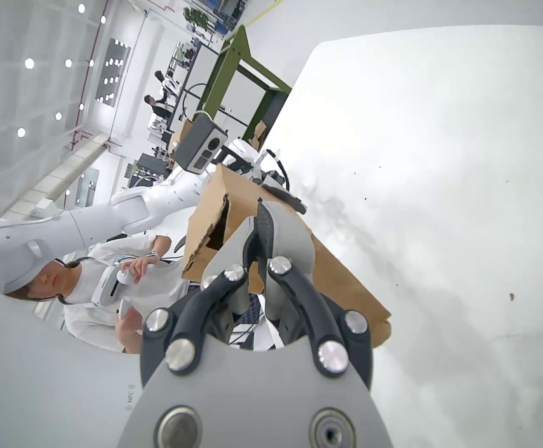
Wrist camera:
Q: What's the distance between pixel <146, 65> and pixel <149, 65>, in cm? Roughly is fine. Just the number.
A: 6
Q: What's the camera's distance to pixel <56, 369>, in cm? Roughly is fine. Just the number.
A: 26
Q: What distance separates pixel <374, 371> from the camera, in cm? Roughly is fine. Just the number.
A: 23
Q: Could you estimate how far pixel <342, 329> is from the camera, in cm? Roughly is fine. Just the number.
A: 6
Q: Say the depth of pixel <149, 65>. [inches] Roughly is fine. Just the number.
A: 203
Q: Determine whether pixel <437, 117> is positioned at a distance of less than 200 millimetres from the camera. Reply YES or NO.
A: NO.
